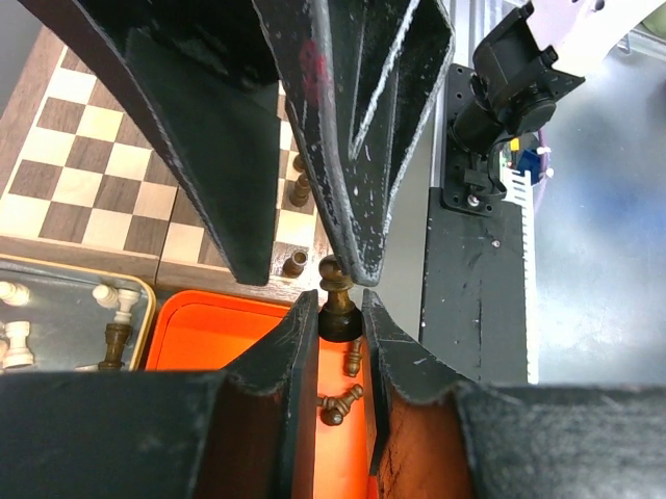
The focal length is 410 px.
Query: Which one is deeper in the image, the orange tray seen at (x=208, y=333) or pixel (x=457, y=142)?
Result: Pixel (x=457, y=142).
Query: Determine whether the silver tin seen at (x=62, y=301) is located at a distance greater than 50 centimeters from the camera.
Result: Nope.
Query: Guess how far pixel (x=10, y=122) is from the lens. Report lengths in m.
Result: 0.324 meters.
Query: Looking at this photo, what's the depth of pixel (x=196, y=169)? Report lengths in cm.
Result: 11.5 centimeters.
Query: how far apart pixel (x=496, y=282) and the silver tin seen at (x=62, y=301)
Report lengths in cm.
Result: 39.5 centimeters.
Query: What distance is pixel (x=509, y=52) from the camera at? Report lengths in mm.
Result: 347 millimeters.
